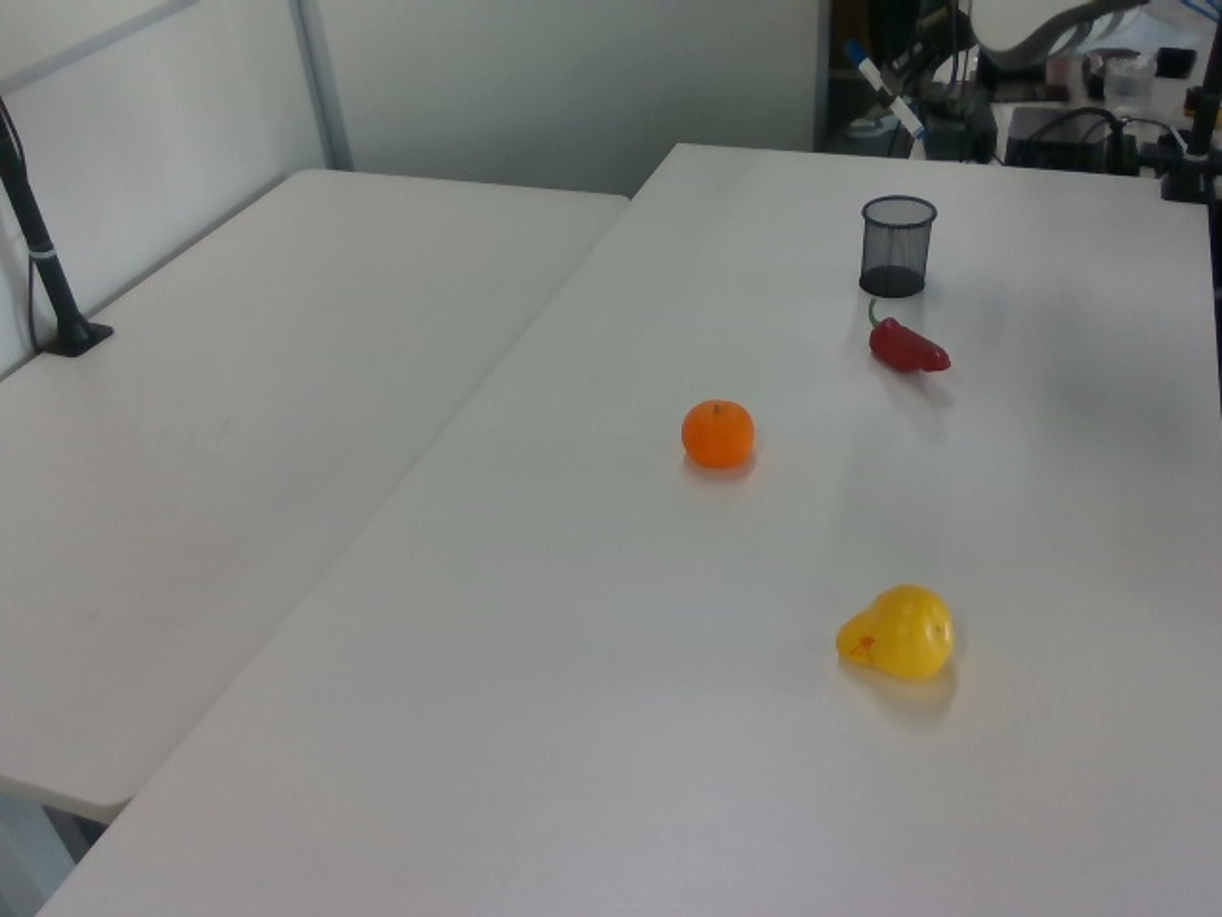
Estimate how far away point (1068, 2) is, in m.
1.01
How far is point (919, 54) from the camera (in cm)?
126.4
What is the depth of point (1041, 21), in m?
1.03
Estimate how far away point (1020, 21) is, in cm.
104.1
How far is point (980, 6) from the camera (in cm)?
106.4
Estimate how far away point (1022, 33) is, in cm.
104.6
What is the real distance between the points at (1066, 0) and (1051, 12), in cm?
1.7
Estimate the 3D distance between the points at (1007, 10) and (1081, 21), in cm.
6.7
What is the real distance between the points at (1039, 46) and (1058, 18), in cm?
3.3
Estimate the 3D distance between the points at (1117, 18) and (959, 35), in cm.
17.7
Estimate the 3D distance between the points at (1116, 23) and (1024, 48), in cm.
11.6
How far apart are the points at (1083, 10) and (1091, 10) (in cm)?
0.7
